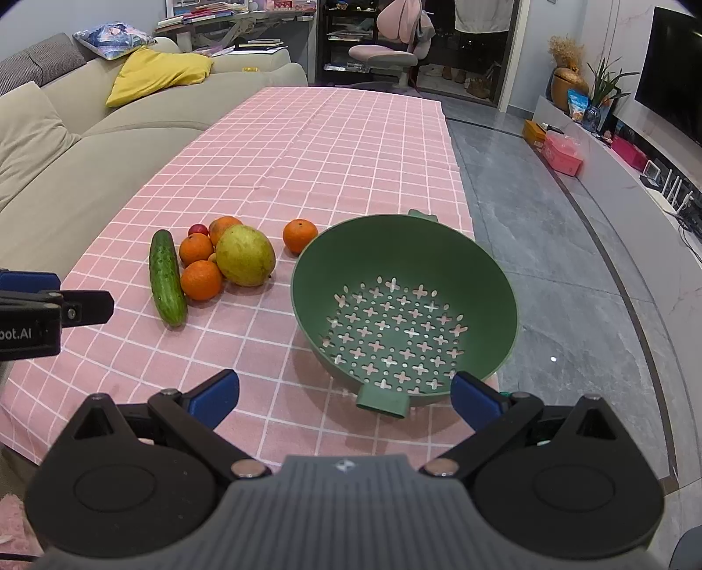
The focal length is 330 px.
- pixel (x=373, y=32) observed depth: 208.7 centimetres.
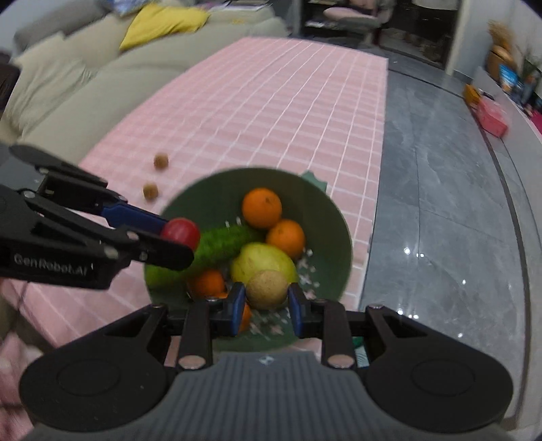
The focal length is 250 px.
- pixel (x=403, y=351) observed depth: 5.5 centimetres.
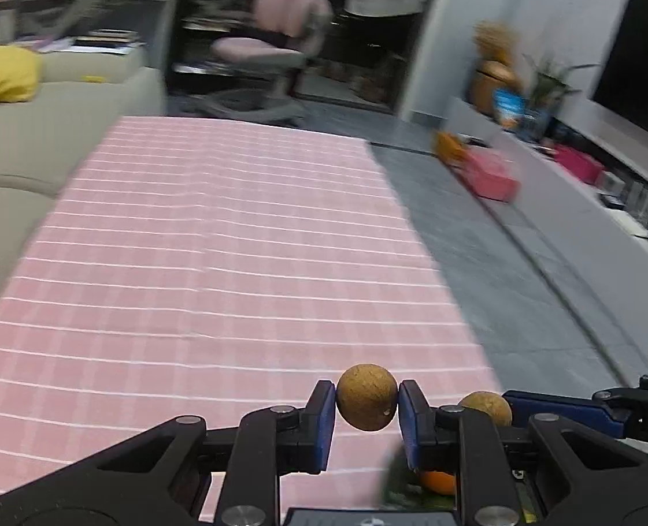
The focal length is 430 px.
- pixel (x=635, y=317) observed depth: 130.7 centimetres.
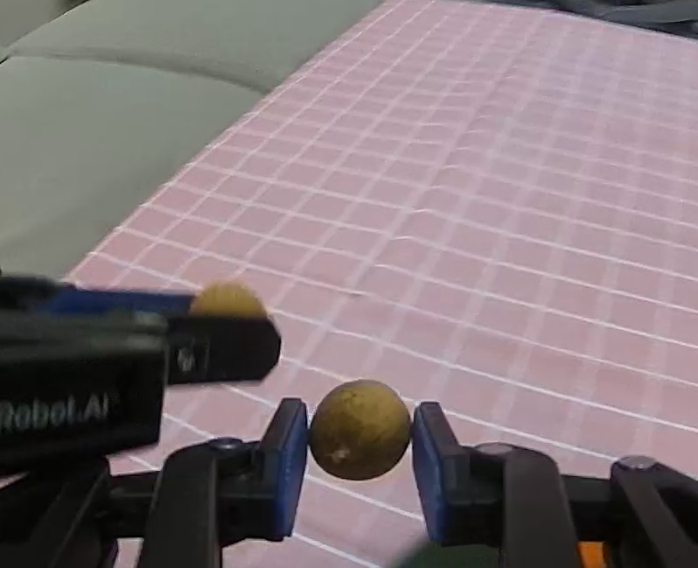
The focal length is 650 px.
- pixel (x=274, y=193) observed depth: 61.4 centimetres.
